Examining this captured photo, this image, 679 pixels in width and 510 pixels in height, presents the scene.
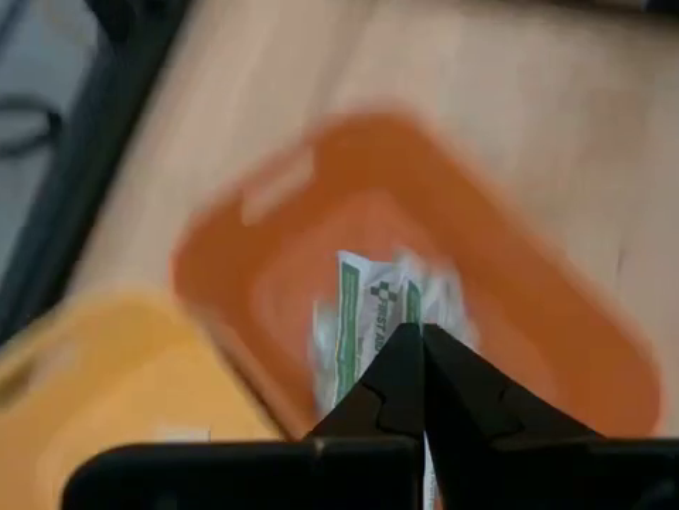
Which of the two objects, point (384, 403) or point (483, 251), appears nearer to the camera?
point (384, 403)

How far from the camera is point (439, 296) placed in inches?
9.60

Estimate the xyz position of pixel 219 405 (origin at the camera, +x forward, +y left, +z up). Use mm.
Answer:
(260, 66, -84)

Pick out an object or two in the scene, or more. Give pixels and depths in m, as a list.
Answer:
- orange bin [582, 333]: 0.210 m
- green-and-white wrapped strip [372, 323]: 0.246 m

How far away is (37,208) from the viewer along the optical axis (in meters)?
0.31

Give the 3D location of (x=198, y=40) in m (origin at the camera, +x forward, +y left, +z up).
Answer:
(0.335, 0.100, 0.153)

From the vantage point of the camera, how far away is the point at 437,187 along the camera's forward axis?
0.25 m

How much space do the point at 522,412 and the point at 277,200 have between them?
0.677 ft

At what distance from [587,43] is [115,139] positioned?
0.33 m

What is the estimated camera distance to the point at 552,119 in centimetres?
28.7

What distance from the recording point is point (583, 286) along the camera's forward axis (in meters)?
0.19

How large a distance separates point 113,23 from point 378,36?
18.5 centimetres

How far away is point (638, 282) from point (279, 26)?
29.1 centimetres

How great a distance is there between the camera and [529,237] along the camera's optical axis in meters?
0.20

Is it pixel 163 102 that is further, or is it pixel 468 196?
pixel 163 102

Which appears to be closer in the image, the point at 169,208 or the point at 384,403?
the point at 384,403

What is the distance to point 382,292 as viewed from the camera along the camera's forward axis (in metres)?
0.25

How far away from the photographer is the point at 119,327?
0.754 feet
